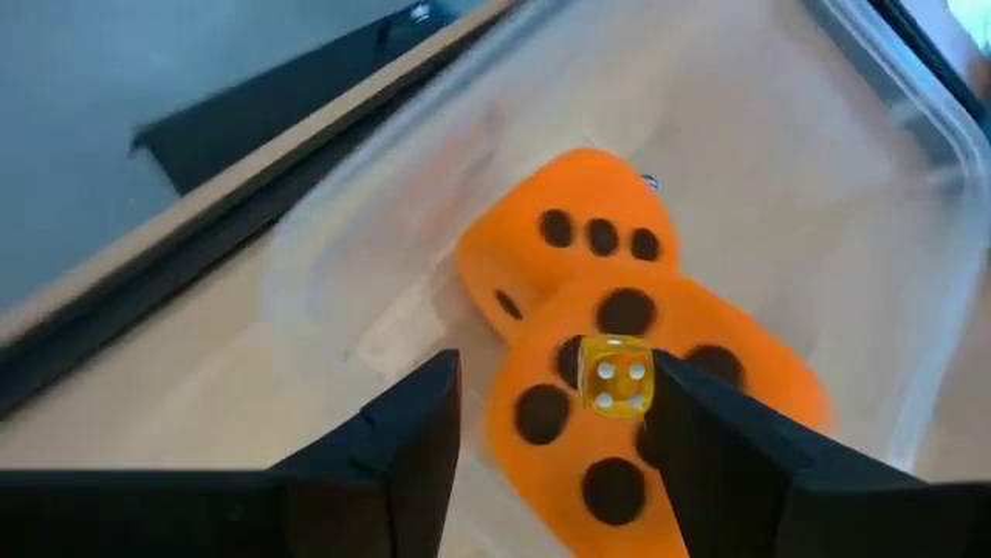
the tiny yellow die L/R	Right.
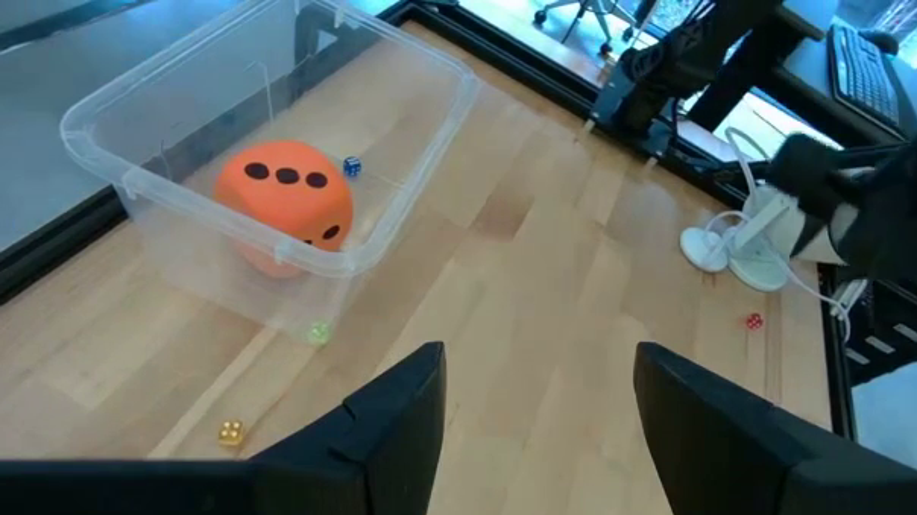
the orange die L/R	Left.
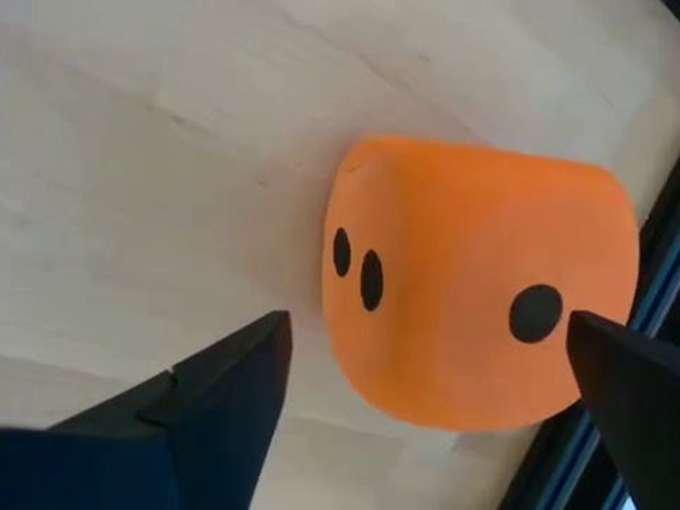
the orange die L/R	Right.
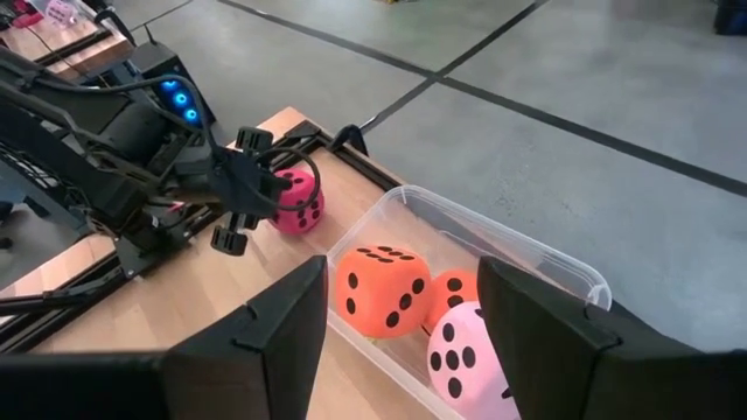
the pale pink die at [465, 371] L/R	Right.
